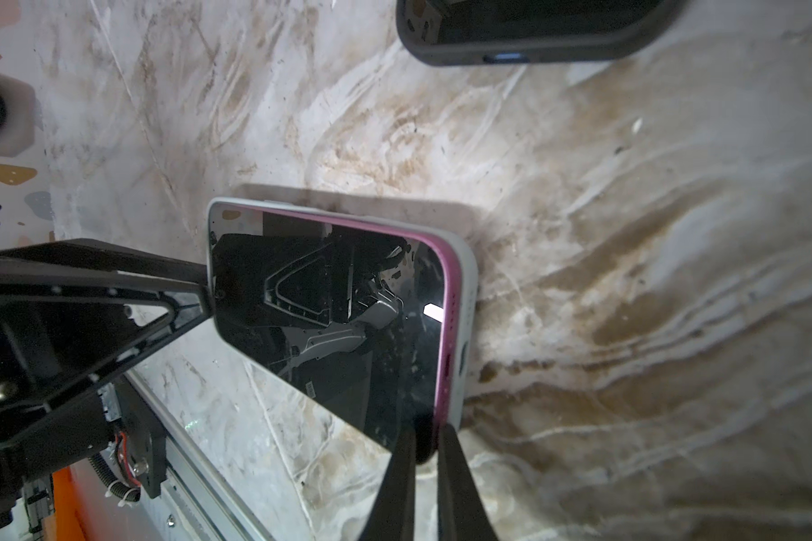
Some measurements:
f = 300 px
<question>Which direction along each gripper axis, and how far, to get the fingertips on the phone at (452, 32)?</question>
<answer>Right: 0.008m, then up: 0.104m, then forward: 0.040m.</answer>
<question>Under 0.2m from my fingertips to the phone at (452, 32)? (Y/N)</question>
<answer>Y.</answer>
